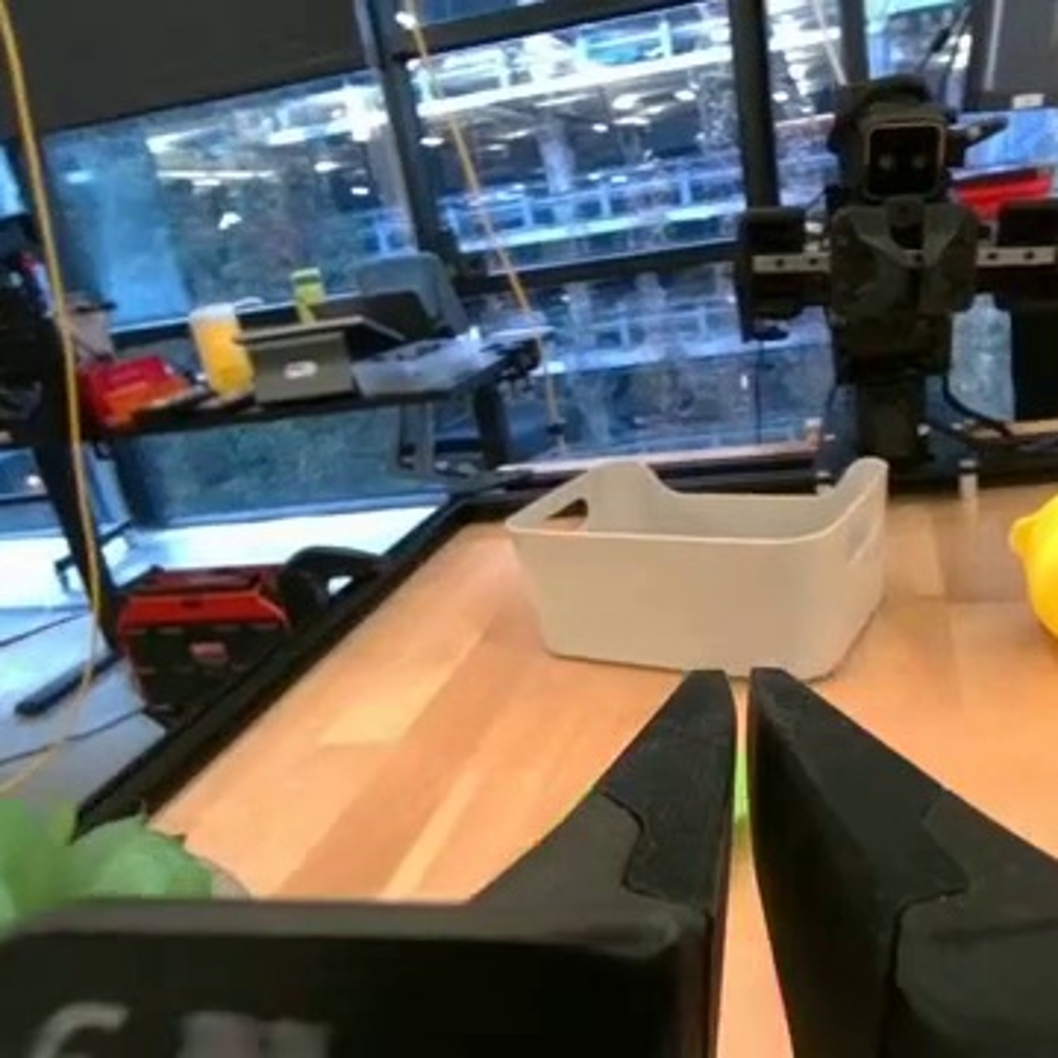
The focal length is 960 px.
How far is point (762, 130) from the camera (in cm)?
106.8
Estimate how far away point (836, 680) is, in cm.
48.7
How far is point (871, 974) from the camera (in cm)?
6.3
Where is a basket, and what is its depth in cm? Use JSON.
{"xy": [697, 583], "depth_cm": 48.6}
